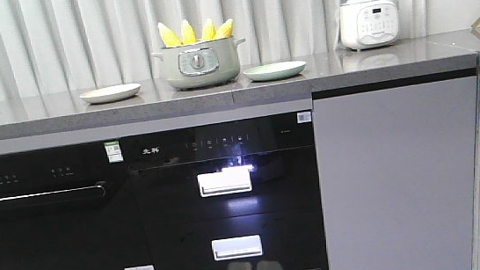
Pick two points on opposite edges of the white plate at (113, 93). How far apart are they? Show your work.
Physical span ~ 18.1 cm
Endpoints: (82, 99), (140, 88)
Apparent span = sqrt((140 - 82)**2 + (99 - 88)**2) = 59 px
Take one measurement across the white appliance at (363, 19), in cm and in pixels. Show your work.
Physical span ~ 20.9 cm
Endpoints: (340, 19), (398, 19)
Apparent span = 398 - 340 = 58 px
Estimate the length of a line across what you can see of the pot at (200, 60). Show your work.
Physical span ~ 12.4 cm
Endpoints: (197, 42), (204, 85)
Apparent span = sqrt((204 - 197)**2 + (85 - 42)**2) = 44 px
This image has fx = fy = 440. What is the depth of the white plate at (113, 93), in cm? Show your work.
Distance = focal length * physical span / apparent span = 440 * 18.1 / 59 = 135.0 cm
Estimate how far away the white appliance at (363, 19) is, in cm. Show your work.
Distance = focal length * physical span / apparent span = 440 * 20.9 / 58 = 158.6 cm
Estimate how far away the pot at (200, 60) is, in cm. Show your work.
Distance = focal length * physical span / apparent span = 440 * 12.4 / 44 = 124.0 cm
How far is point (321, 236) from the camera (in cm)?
143.7
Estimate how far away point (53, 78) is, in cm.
190.1
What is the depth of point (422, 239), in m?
1.43
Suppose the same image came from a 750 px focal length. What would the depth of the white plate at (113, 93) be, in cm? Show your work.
Distance = focal length * physical span / apparent span = 750 * 18.1 / 59 = 230.1 cm
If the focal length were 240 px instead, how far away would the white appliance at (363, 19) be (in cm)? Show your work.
Distance = focal length * physical span / apparent span = 240 * 20.9 / 58 = 86.5 cm
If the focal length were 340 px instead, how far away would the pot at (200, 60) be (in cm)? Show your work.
Distance = focal length * physical span / apparent span = 340 * 12.4 / 44 = 95.8 cm
